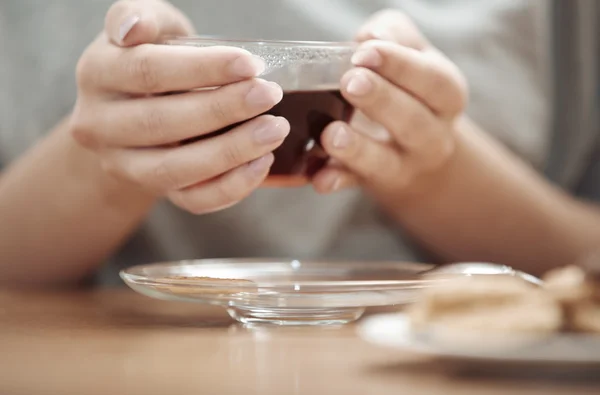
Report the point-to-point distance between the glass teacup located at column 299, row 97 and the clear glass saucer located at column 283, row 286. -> The real-world distance between the glass teacup located at column 299, row 97 and the clear glass saucer located at column 283, row 286 is approximately 3.8in.
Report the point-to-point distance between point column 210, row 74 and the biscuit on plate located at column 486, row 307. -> The real-world distance between point column 210, row 74 and the biscuit on plate located at column 486, row 307 is approximately 7.4in.
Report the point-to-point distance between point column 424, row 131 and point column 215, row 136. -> The real-world distance between point column 424, row 131 and point column 215, row 136 is approximately 4.6in.
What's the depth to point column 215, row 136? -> Point column 215, row 136 is at a depth of 23.0in.
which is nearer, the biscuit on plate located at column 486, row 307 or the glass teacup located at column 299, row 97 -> Out of the biscuit on plate located at column 486, row 307 and the glass teacup located at column 299, row 97, closest to the camera is the biscuit on plate.
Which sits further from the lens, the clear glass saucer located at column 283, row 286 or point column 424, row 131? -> Measured from the camera, the farther of point column 424, row 131 and the clear glass saucer located at column 283, row 286 is point column 424, row 131.
